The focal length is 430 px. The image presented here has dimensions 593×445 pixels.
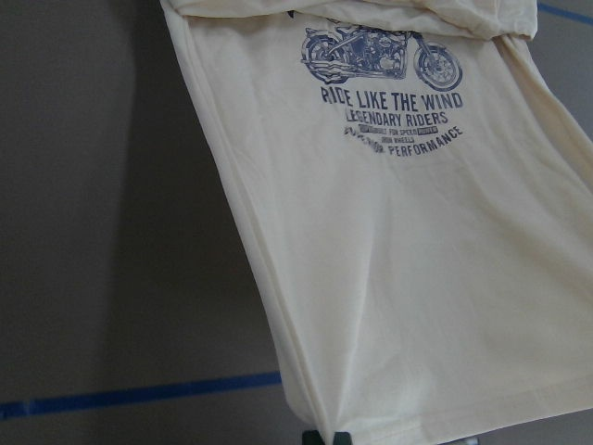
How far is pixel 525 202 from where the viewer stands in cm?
35.8

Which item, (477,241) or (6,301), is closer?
(6,301)

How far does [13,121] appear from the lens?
28.9 cm

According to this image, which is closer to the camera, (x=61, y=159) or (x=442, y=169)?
(x=61, y=159)

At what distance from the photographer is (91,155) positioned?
305 mm

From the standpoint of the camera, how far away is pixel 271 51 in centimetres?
32.2

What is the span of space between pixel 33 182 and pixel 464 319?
0.31 metres

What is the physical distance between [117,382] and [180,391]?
43 millimetres

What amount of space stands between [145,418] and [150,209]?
14.5 centimetres

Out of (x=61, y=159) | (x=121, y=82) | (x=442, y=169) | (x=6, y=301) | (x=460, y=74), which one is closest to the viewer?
(x=6, y=301)

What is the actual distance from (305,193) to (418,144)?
0.12 metres

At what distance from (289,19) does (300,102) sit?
0.07 m

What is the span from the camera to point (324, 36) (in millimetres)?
339

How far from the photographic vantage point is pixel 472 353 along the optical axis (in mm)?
288

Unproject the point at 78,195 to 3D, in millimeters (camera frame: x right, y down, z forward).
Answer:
(-152, -21, 299)

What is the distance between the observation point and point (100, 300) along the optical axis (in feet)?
0.97

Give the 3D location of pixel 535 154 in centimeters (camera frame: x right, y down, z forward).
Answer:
(21.1, -6.3, 38.2)

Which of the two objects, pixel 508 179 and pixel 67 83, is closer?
pixel 67 83

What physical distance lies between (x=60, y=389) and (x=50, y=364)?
18 mm

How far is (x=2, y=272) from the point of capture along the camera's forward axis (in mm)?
277

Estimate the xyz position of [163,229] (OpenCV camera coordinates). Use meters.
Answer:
(-0.098, 0.003, 0.317)

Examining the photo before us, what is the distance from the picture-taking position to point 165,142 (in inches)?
12.77

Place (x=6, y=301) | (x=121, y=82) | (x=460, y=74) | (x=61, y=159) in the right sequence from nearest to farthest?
(x=6, y=301), (x=61, y=159), (x=121, y=82), (x=460, y=74)
